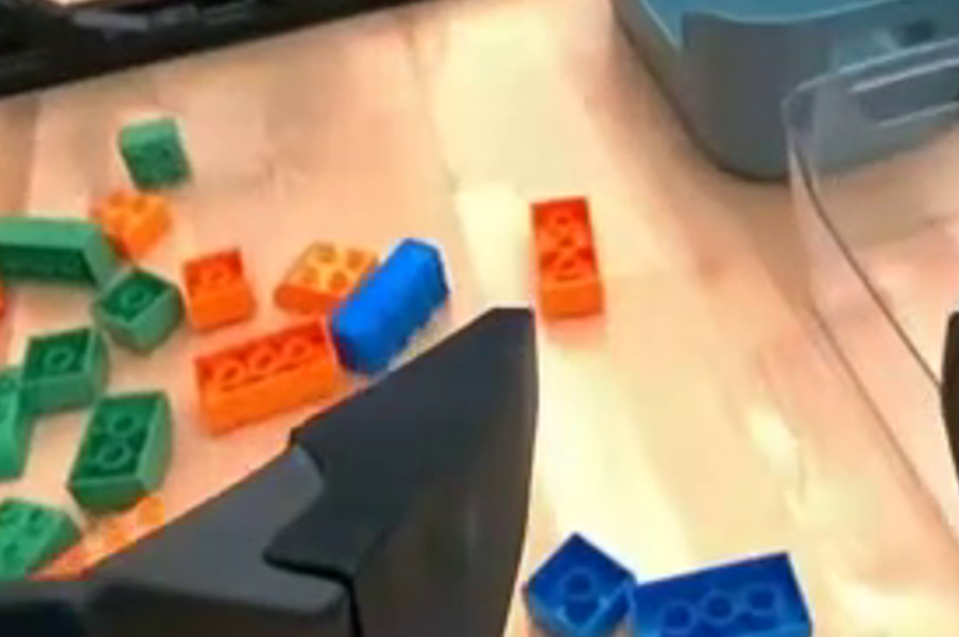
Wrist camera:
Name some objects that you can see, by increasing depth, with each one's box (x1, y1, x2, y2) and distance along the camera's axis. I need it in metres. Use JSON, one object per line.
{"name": "green toy brick", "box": [66, 392, 172, 514], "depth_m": 0.494}
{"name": "orange toy brick", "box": [196, 318, 340, 434], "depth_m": 0.525}
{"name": "green toy brick", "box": [21, 326, 108, 416], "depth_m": 0.531}
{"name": "blue toy brick", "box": [329, 238, 448, 374], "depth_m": 0.540}
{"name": "orange toy brick", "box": [532, 196, 606, 318], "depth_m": 0.557}
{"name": "green toy brick", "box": [91, 270, 182, 354], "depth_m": 0.557}
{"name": "orange toy brick", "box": [182, 248, 256, 332], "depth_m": 0.562}
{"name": "orange toy brick", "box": [273, 242, 378, 315], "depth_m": 0.570}
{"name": "orange toy brick", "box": [94, 189, 172, 262], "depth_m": 0.605}
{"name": "green toy brick", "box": [119, 119, 189, 189], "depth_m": 0.653}

